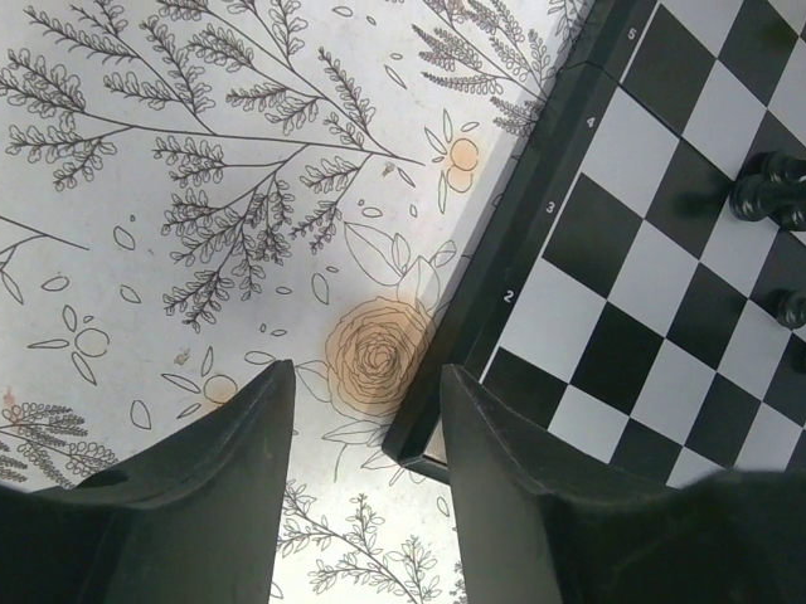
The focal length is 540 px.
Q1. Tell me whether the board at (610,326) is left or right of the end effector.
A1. right

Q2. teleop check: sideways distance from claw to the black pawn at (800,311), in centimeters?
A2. 16.9 cm right

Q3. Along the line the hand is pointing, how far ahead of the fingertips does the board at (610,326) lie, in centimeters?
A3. 3.4 cm

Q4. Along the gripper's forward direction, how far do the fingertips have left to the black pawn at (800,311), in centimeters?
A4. 5.3 cm

